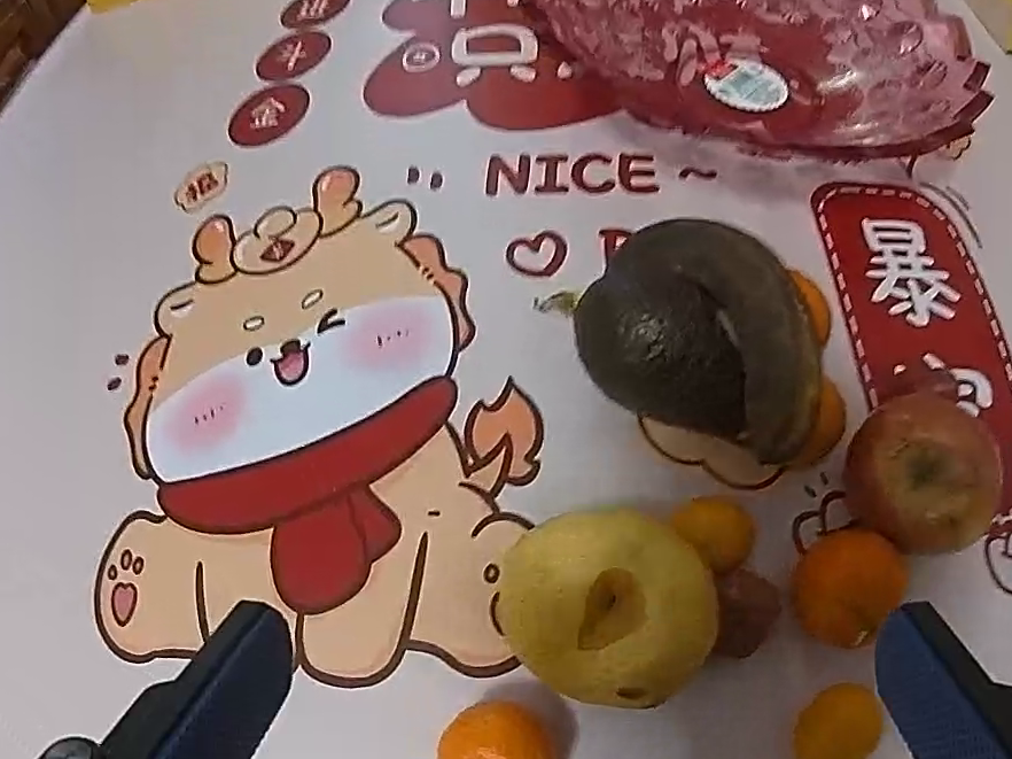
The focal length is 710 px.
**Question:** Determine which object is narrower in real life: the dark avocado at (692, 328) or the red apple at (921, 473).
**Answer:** The red apple

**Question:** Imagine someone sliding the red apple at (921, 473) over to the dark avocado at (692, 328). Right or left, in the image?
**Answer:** Left

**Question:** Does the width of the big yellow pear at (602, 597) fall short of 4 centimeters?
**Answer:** No

